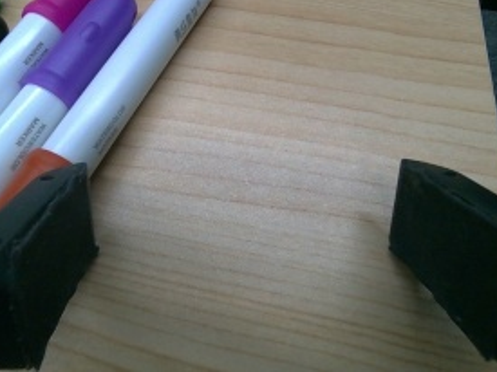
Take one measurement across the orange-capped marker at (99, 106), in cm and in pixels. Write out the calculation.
Real size ≈ 1.4 cm
Edge pixels: (84, 94), (123, 126)
Size in pixels = √((123 − 84)² + (126 − 94)²) = 50 px
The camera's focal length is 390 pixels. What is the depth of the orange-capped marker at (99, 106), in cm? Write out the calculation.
Depth = focal length × real size ÷ size in pixels = 390 × 1.4 ÷ 50 = 10.9 cm
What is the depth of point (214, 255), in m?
0.10
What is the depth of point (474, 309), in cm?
6.7
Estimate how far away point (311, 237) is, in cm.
10.4
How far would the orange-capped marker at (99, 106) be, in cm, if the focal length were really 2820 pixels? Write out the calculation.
Depth = focal length × real size ÷ size in pixels = 2820 × 1.4 ÷ 50 = 79.0 cm
